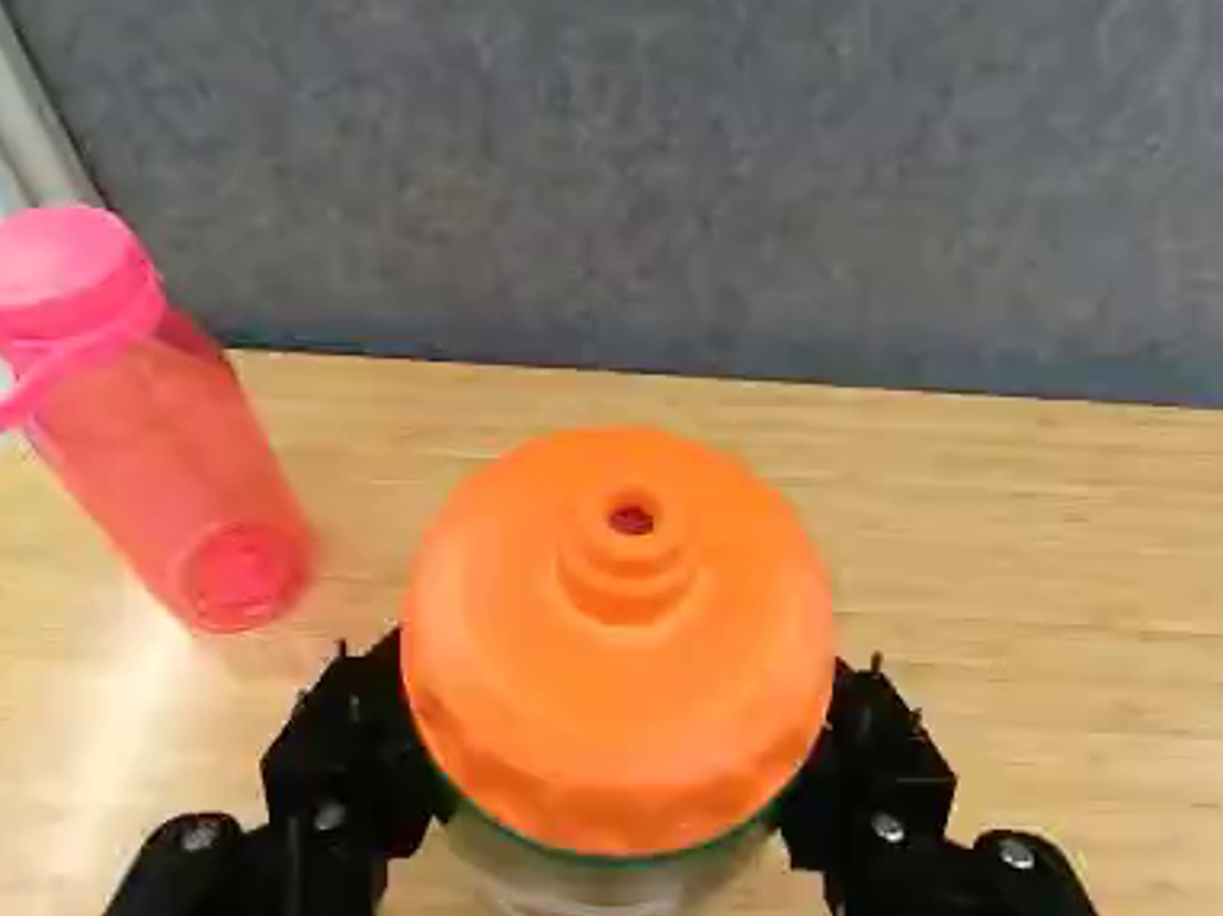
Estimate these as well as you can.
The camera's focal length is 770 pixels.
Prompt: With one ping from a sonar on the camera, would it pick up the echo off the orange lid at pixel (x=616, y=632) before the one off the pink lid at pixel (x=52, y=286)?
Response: yes

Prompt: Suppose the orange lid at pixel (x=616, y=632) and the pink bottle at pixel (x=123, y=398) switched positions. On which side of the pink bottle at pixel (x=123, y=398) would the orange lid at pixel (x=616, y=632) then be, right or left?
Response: left

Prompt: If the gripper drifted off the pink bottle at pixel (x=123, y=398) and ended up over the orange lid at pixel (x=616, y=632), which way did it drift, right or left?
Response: right

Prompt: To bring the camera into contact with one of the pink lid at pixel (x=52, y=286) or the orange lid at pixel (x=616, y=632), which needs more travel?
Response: the pink lid

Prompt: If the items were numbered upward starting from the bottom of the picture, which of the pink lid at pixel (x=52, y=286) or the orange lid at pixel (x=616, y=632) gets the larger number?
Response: the pink lid

